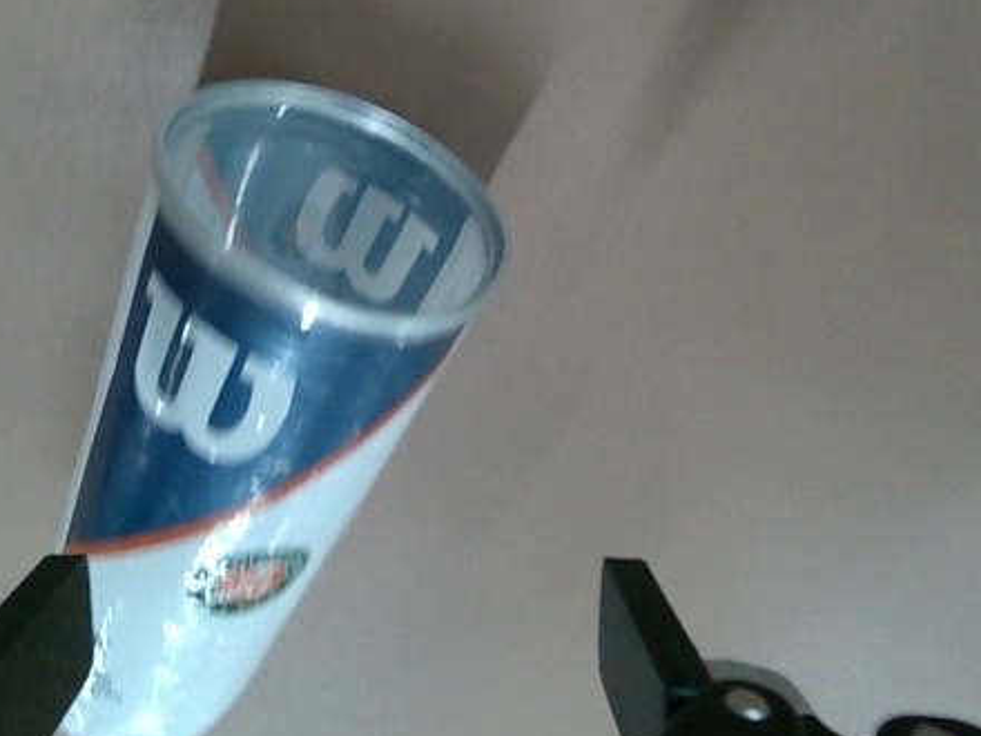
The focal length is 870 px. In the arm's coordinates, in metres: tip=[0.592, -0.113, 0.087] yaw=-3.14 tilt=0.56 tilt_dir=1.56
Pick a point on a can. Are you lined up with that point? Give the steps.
Can: pixel (319, 250)
Spot straight below the gripper: (351, 485)
Error right in the image ≈ -0.010 m
Error up in the image ≈ 0.017 m
Image right, in the arm's axes = (cos(yaw), sin(yaw)) = (cos(-3.14), sin(-3.14)) = (-1.000, -0.002)
Image up, in the arm's axes = (-sin(yaw), cos(yaw)) = (0.002, -1.000)
Move = error right × image right + error up × image up = -0.010 × (-1.000, -0.002) + 0.017 × (0.002, -1.000) = (0.010, -0.017) m
Target = tip + move = (0.592, -0.113) + (0.010, -0.017) = (0.602, -0.130) m
Length of the move = √(0.010² + (-0.017)²) = 0.01972 m
Lined up (within 0.02 m)? 0.01972 < 0.02, so yes
